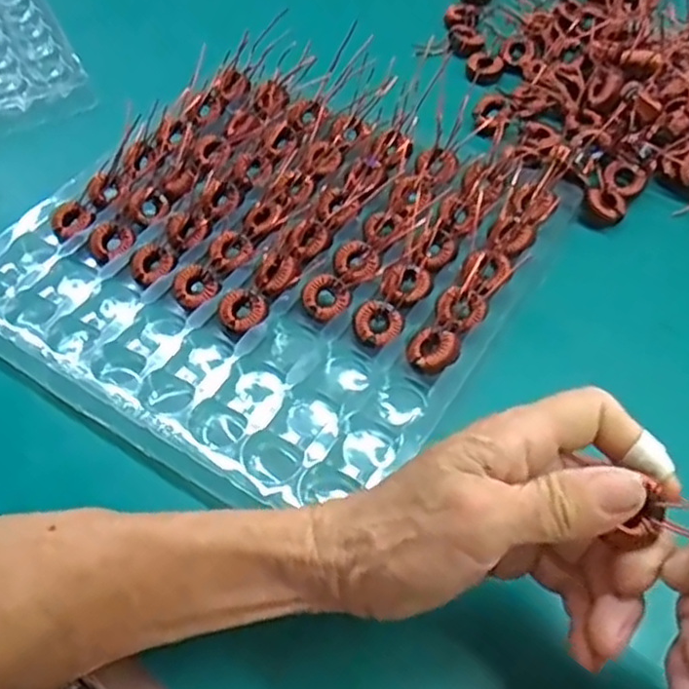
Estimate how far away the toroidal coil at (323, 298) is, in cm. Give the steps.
Endpoints: (308, 315), (342, 281)
Real size ≈ 2.8 cm
Size in pixels = √((342 - 308)² + (315 - 281)²) = 48 px
Focal length ≈ 720 px
Distance = focal length × real size / size in pixels = 720 × 2.8 / 48 = 42.0 cm
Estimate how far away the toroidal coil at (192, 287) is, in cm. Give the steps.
Endpoints: (176, 300), (212, 274)
Real size ≈ 2.6 cm
Size in pixels = √((212 - 176)² + (300 - 274)²) = 44 px
Distance = focal length × real size / size in pixels = 720 × 2.6 / 44 = 42.5 cm
